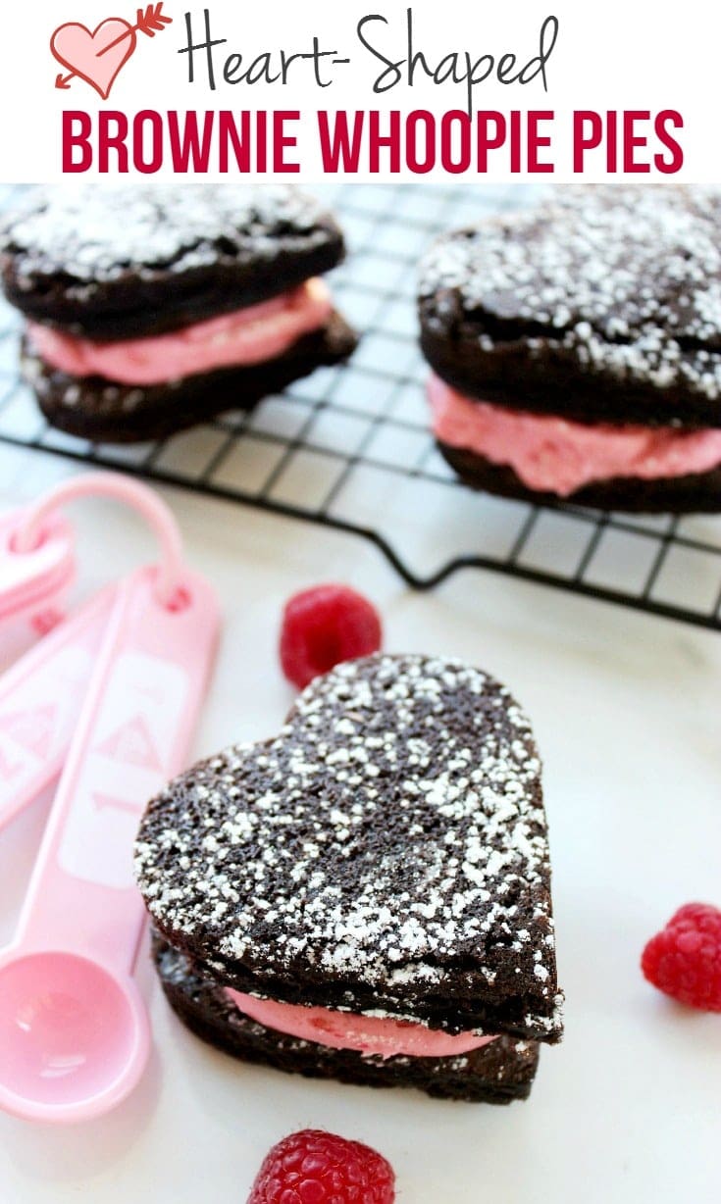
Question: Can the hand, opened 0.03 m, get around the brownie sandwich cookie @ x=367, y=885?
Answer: No

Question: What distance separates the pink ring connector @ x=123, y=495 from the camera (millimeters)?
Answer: 410 mm

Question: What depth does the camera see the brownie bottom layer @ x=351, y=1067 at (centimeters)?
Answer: 35.6 cm

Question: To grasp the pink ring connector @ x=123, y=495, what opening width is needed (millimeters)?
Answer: 28 mm

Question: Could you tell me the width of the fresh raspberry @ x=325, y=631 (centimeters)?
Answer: 2.1 cm

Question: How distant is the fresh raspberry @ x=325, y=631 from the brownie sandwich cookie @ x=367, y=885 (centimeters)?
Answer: 7.7 cm

